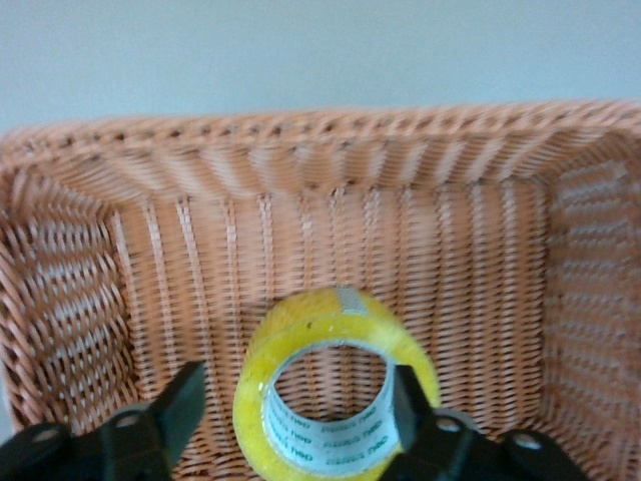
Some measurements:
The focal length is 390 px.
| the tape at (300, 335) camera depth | 0.202 m |
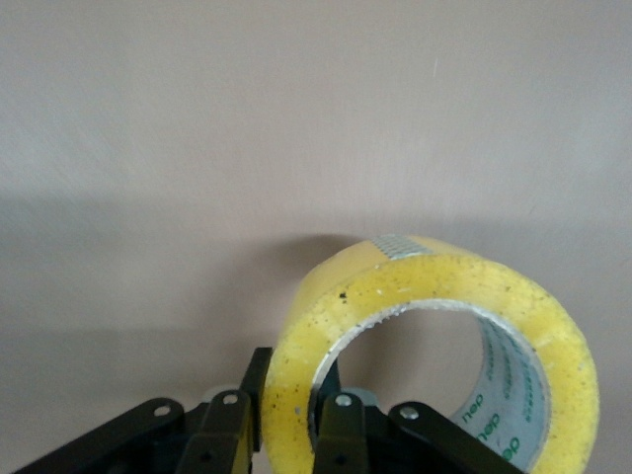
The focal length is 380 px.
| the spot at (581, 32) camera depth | 0.224 m |
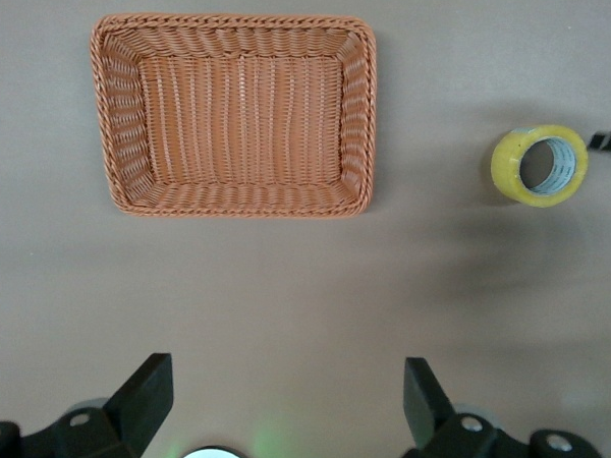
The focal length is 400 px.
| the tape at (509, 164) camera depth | 0.523 m |
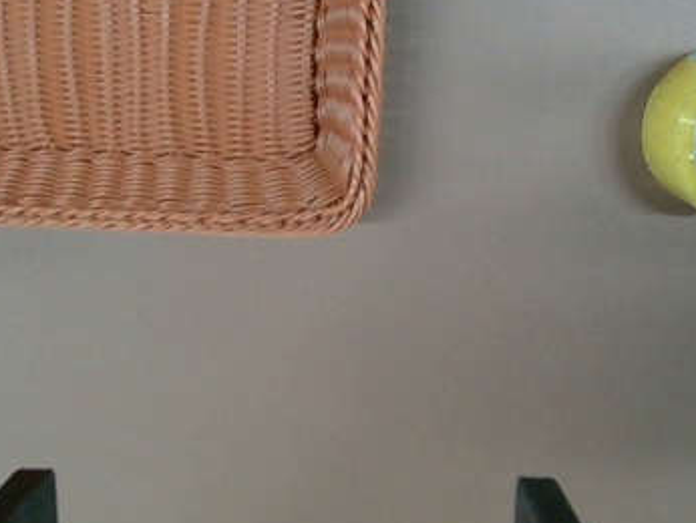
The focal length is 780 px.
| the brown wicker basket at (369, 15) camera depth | 0.436 m |
